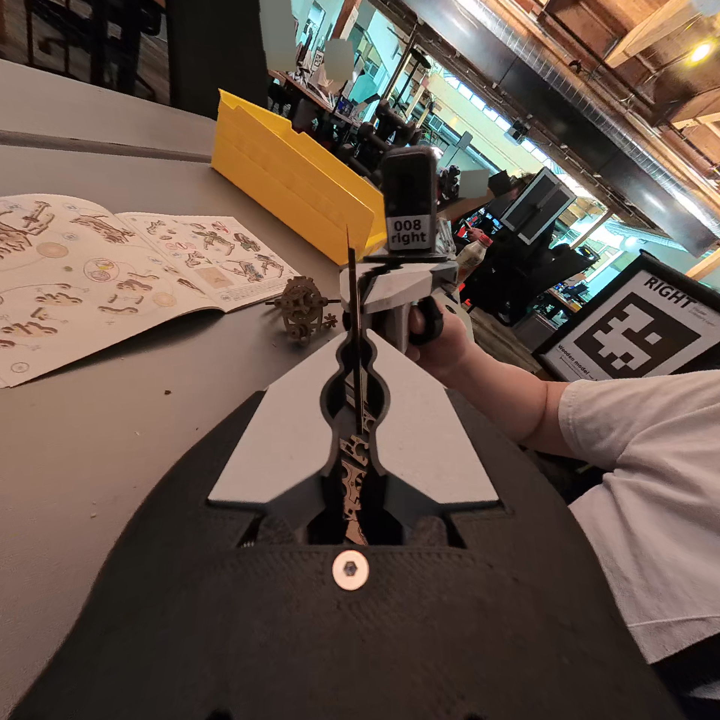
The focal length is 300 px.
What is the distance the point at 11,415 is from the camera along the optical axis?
0.145 m

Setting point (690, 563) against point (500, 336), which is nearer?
point (690, 563)

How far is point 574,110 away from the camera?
4644 mm

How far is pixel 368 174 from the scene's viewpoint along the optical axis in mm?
1016

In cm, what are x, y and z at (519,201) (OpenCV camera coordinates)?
(87.4, -87.2, 165.8)

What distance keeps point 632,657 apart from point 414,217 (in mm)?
278

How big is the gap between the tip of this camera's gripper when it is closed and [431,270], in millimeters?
75

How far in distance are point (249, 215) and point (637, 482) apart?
21.82 inches

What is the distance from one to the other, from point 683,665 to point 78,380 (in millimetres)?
406

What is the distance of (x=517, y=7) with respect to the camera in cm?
401.0

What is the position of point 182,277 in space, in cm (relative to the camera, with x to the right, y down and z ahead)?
(-15.2, -7.1, 26.0)

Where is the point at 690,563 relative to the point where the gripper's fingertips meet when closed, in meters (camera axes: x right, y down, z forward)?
(0.232, 0.157, 0.059)

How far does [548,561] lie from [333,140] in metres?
5.811

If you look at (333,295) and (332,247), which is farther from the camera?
(332,247)

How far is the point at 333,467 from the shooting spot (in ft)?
0.238

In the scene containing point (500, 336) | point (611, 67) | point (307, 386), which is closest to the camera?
point (307, 386)

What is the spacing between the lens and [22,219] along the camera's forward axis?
0.207 meters

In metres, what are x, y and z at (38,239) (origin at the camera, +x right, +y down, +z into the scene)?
(-0.217, -0.081, 0.204)

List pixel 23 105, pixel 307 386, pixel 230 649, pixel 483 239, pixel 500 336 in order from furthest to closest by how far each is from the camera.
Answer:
pixel 500 336 > pixel 483 239 > pixel 23 105 > pixel 307 386 > pixel 230 649

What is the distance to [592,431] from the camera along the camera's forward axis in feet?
1.139

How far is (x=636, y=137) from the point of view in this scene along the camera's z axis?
4.375 metres

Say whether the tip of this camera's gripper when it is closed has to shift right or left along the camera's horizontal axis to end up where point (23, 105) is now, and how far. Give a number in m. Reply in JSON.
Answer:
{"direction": "left", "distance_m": 0.356}

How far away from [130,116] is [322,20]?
6738 mm

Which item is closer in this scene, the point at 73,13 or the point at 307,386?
the point at 307,386

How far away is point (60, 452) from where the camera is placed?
146mm

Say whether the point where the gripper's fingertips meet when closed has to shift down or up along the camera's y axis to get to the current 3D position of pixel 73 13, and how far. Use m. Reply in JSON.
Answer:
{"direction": "up", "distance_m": 1.780}

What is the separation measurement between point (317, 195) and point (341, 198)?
0.129 ft
